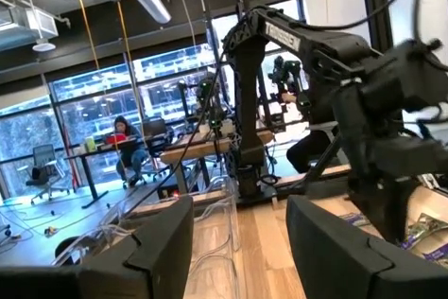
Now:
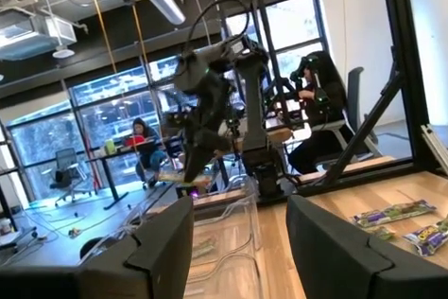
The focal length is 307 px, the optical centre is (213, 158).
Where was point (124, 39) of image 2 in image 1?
[108, 35]
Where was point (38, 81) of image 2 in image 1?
[16, 75]
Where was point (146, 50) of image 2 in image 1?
[131, 48]
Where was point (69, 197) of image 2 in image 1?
[46, 194]
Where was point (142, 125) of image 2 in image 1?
[124, 123]
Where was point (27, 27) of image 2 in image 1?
[6, 18]
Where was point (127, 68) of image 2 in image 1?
[110, 65]
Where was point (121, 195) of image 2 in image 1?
[100, 194]
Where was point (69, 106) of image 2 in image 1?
[48, 101]
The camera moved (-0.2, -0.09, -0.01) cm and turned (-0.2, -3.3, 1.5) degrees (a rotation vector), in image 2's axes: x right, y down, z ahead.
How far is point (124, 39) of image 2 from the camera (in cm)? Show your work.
Match in image 1: (108, 35)
Lens distortion: small
Without the rotation = (108, 35) rotated by (0.2, 3.3, -1.5) degrees = (124, 39)
Disparity in x = 124 - 124 = 0 px, too small to triangulate
Depth ≈ 431.3 cm
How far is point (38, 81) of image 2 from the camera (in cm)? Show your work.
Match in image 1: (16, 75)
Lens distortion: small
Without the rotation = (16, 75) rotated by (0.2, 3.3, -1.5) degrees = (38, 82)
Disparity in y = 82 - 81 = 1 px, too small to triangulate
Depth ≈ 457.2 cm
